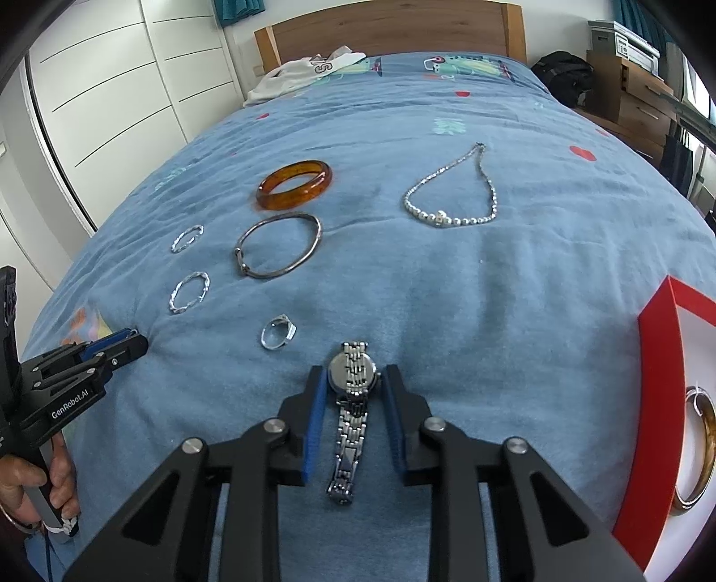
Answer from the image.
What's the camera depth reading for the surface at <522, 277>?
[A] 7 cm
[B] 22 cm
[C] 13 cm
[C]
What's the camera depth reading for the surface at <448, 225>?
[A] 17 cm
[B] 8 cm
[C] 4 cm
[A]
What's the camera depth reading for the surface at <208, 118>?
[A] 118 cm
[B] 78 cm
[A]
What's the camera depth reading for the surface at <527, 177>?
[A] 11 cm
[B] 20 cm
[B]
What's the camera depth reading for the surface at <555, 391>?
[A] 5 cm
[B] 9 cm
[B]
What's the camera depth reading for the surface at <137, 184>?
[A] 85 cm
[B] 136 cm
[A]
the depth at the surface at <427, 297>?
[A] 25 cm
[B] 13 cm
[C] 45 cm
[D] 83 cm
[B]
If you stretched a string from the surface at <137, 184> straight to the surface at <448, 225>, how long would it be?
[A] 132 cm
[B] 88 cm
[A]
